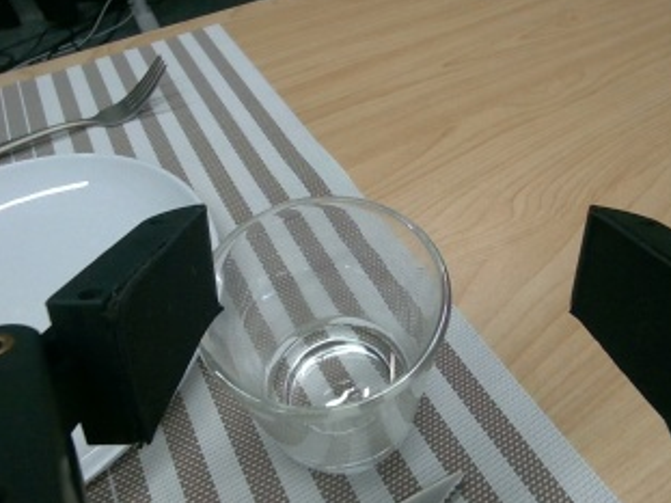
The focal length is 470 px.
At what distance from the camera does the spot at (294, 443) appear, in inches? 5.8 inches.
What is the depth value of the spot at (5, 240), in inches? 10.4 inches.
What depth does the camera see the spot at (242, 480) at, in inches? 7.3 inches.
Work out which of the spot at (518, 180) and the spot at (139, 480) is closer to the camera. The spot at (139, 480).
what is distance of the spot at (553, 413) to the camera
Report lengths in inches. 7.4 inches.
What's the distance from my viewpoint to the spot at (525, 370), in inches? 7.9 inches.
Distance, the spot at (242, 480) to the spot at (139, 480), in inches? 1.6 inches.
